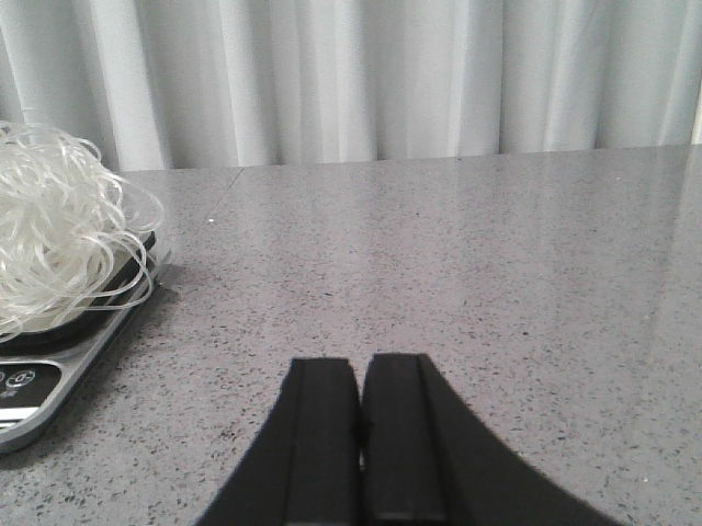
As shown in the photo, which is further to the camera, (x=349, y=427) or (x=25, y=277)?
(x=25, y=277)

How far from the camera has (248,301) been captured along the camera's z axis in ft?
1.166

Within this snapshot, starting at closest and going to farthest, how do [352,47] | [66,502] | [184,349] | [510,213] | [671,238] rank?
[66,502]
[184,349]
[671,238]
[510,213]
[352,47]

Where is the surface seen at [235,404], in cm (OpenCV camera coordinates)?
(-5.4, 7.4, 26.0)

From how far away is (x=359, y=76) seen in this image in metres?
0.658

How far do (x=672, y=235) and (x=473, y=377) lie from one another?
0.257m

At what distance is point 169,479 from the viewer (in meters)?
0.219

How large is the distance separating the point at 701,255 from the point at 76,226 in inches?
16.13

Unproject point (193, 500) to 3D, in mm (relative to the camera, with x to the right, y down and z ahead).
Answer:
(-59, 96, 209)

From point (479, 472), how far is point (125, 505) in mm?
185

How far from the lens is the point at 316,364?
0.334 ft

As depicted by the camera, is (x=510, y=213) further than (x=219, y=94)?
No

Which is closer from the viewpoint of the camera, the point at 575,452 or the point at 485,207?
the point at 575,452

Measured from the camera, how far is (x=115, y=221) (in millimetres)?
318

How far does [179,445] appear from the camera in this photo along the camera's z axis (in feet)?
0.778

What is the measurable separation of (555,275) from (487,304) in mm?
64

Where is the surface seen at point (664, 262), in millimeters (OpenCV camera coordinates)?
(221, 8, 380)

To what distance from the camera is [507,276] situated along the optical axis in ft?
1.215

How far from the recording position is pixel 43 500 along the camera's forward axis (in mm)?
212

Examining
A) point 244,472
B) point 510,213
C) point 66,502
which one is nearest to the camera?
point 244,472

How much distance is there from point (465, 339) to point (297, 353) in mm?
94

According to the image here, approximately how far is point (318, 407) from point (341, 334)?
0.739 ft

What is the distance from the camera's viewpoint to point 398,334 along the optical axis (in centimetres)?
31.0
